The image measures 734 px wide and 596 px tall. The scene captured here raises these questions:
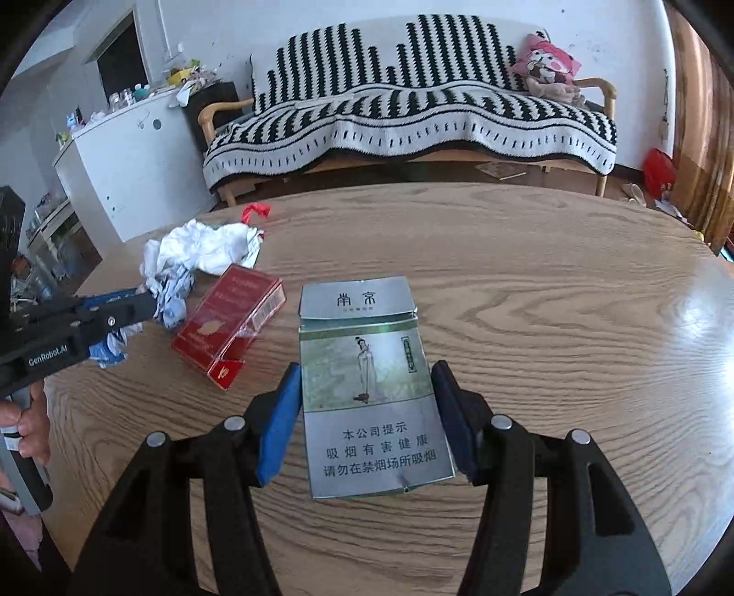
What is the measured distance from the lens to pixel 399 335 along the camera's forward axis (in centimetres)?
13.1

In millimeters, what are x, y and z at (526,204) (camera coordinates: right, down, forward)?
(178, -109, 269)

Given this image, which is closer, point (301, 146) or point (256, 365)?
point (256, 365)

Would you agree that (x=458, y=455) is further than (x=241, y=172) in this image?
No

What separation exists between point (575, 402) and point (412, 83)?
141.2cm

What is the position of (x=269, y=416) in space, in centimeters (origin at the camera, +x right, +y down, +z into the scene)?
(-3.4, 3.9, 8.7)

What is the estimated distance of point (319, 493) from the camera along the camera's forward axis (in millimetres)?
88

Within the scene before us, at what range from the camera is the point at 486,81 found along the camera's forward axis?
948 millimetres

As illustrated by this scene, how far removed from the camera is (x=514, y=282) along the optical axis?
19.7 cm

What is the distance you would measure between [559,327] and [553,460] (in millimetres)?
126

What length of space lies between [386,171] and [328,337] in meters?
1.509

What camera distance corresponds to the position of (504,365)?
0.153 metres

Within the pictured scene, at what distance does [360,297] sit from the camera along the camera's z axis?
144mm

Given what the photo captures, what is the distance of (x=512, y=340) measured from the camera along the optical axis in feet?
0.535

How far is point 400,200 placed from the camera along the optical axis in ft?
0.997

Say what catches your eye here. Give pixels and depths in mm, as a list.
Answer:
- grey pack (372, 390): 116 mm

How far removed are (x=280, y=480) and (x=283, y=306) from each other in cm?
13.3

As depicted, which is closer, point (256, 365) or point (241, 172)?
point (256, 365)
